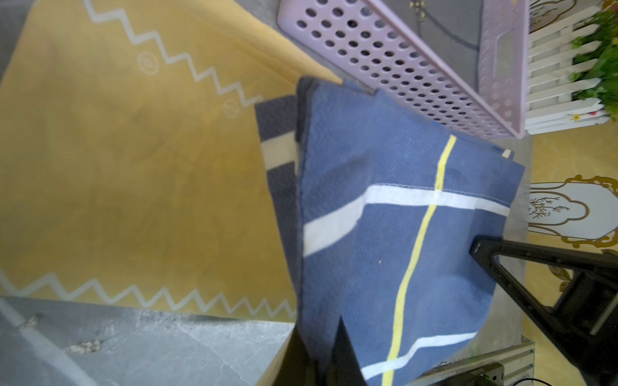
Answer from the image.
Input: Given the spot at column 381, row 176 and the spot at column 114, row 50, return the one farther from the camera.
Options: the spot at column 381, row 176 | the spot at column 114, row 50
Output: the spot at column 114, row 50
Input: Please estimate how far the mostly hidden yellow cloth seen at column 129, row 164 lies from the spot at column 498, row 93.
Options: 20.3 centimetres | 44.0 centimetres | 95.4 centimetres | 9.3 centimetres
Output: 44.0 centimetres
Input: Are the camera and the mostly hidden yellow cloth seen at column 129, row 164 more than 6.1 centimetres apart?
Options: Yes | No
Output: Yes
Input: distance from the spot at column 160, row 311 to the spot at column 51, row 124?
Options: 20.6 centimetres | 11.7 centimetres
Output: 11.7 centimetres
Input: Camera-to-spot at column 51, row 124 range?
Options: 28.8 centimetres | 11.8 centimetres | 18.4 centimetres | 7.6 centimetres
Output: 11.8 centimetres
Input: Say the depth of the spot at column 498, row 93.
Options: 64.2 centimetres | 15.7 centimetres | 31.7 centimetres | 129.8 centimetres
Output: 31.7 centimetres
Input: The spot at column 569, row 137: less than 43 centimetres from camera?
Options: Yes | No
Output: No
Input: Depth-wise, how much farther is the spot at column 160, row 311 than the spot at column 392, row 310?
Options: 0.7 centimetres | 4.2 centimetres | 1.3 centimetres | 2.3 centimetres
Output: 2.3 centimetres
